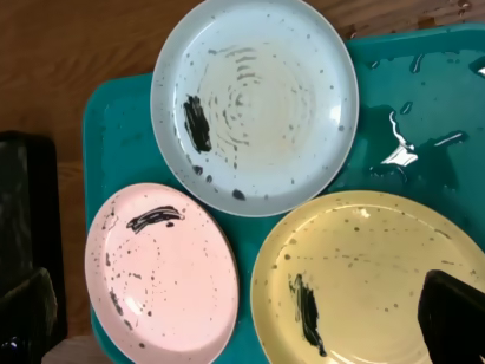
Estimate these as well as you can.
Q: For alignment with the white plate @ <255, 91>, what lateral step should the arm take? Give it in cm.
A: 1.6 cm to the right
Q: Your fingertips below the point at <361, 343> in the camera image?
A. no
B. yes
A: A
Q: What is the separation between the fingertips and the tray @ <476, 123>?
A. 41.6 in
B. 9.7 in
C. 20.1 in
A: B
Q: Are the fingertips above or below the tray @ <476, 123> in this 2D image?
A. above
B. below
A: B
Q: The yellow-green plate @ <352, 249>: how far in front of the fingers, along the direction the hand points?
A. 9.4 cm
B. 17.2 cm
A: B
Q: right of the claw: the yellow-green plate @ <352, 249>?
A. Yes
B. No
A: A
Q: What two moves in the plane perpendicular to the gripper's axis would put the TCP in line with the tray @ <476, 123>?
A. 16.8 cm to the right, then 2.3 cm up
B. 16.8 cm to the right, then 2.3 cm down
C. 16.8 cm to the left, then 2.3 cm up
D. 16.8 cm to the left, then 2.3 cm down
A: B
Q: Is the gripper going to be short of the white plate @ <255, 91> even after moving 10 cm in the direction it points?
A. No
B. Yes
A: B
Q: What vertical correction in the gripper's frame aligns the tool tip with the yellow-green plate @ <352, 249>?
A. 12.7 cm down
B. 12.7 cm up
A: A
